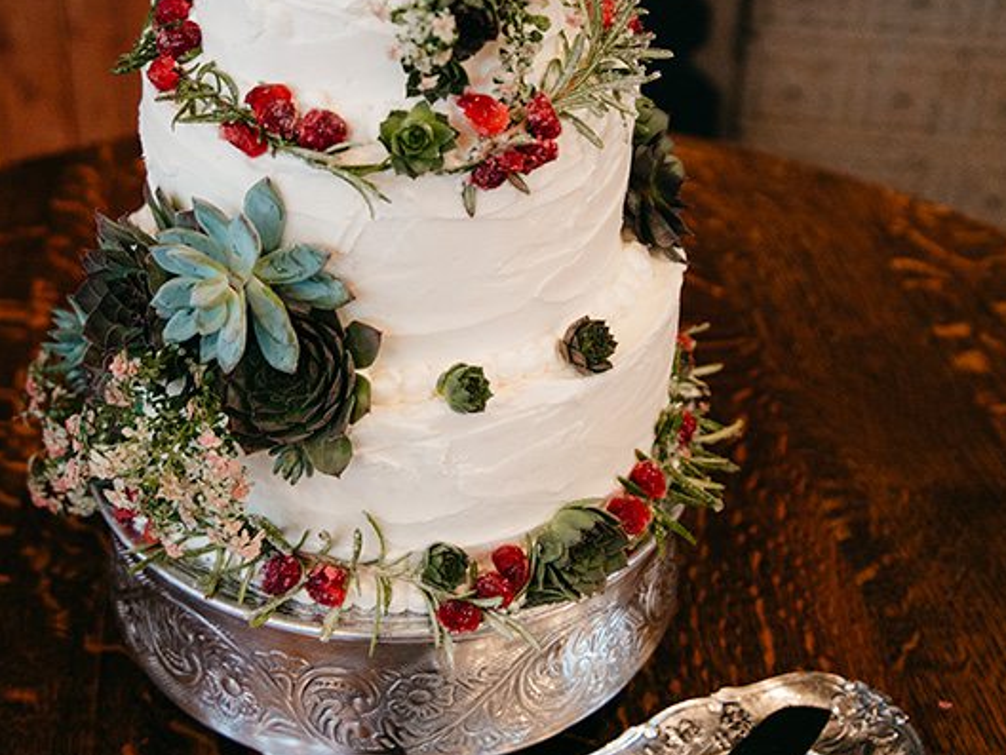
is the ornate silver cake stand more distant from the lens than the spot at (x=841, y=447)
Write 1 for yes and 0 for no. Answer: 0
How far is the three-tier wedding cake at (x=383, y=164) from me, looking through this camera (cm)? Answer: 100.0 cm
How long would a straight line from the three-tier wedding cake at (x=383, y=164) to the ornate silver cake stand at (x=385, y=689) be (cm)? Answer: 23.4 cm
What's the depth of the spot at (x=337, y=417) in this frame (cm)? Answer: 101.4 cm
camera to the spot at (x=194, y=584) distance pls
Measure in cm. Answer: 108.1 cm
Checking: how far is the spot at (x=483, y=727) from my camera right now (cm)? Answer: 108.4 cm
Give an estimate of the distance between the spot at (x=194, y=584) and the spot at (x=483, y=727). Measure in cm. Answer: 14.2 cm
